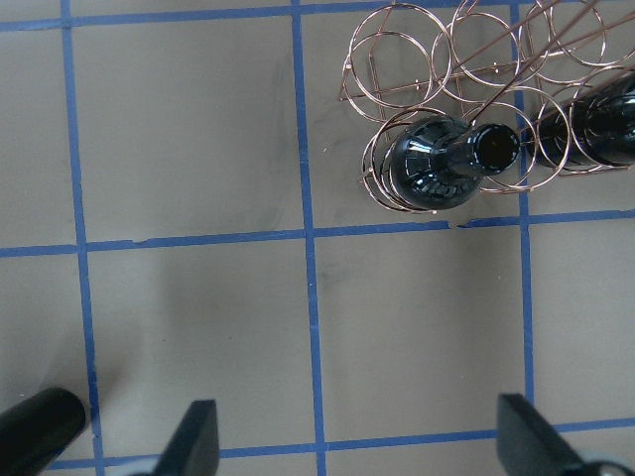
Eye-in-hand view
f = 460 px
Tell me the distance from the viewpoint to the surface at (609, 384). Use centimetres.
51.8
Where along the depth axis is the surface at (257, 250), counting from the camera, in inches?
19.6
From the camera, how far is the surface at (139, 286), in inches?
19.5
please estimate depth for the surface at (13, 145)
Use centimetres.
48.4
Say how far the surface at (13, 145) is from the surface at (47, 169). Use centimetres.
4.3
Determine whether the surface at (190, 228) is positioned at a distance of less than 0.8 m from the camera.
Yes
